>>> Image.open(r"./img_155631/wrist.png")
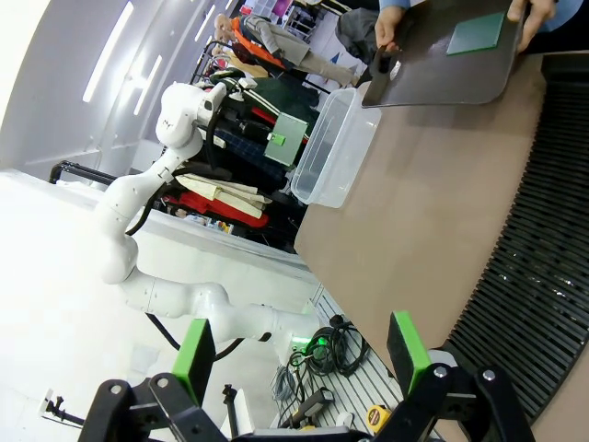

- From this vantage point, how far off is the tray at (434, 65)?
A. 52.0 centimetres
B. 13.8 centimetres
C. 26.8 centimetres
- A.
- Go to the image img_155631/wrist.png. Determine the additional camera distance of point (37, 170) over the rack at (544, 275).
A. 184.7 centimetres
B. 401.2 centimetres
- A.
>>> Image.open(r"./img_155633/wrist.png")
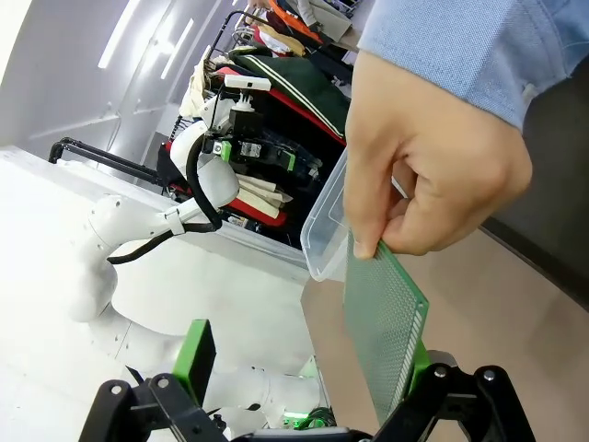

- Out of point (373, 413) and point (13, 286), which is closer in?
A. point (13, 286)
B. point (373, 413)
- B.
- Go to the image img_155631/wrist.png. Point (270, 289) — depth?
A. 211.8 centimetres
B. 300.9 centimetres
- A.
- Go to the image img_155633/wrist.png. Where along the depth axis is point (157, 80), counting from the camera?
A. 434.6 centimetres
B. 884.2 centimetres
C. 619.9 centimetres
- A.
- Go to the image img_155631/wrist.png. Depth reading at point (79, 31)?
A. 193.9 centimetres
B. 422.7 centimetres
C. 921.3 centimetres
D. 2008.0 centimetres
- A.
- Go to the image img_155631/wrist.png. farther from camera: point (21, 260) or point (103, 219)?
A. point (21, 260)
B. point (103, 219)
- A.
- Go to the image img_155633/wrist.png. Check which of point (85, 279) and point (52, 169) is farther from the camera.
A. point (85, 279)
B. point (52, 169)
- B.
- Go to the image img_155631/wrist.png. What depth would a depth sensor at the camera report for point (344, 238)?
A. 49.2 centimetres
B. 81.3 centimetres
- B.
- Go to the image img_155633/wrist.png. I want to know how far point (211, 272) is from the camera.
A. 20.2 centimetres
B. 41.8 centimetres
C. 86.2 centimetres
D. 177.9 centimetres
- D.
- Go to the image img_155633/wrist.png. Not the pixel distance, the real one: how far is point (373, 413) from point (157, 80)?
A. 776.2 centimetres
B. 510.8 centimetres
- B.
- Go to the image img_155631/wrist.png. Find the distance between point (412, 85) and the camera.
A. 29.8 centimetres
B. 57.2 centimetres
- B.
